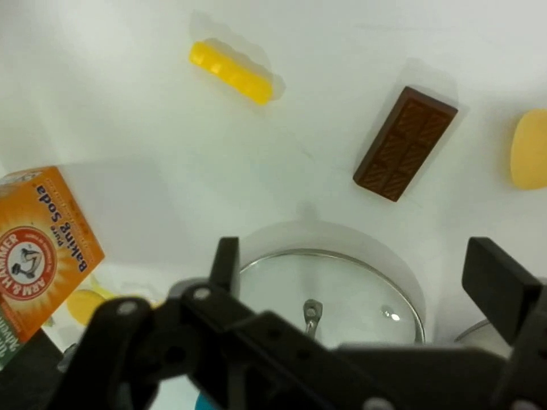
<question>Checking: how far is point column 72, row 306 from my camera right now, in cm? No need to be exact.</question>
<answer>approx. 40 cm</answer>
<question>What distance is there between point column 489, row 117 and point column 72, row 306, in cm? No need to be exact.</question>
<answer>approx. 38 cm</answer>
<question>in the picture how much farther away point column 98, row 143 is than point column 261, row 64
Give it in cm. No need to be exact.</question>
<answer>approx. 5 cm</answer>
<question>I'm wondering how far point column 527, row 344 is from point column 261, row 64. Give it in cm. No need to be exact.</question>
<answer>approx. 21 cm</answer>
